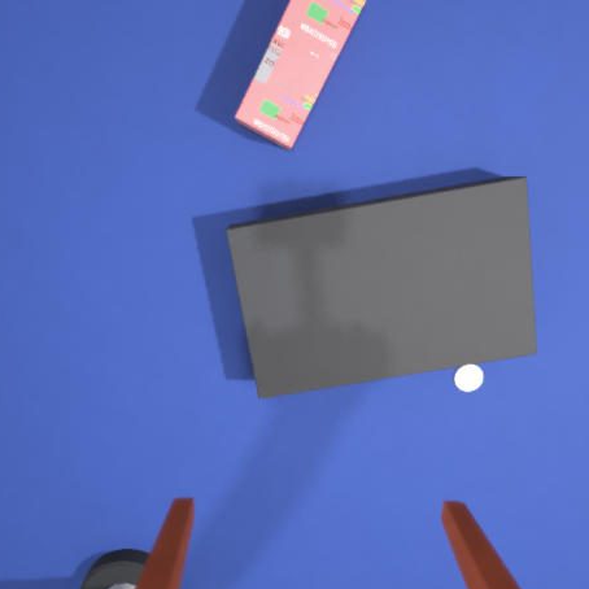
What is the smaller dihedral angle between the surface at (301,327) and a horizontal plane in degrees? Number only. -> 0
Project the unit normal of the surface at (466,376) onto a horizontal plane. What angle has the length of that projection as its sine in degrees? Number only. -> 0
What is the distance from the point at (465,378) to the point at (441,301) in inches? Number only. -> 3.8
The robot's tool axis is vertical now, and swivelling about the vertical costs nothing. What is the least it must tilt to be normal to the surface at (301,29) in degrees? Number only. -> 0
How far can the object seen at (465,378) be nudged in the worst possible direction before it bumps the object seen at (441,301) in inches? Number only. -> 0.6
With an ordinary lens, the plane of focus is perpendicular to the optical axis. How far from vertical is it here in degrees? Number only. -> 77
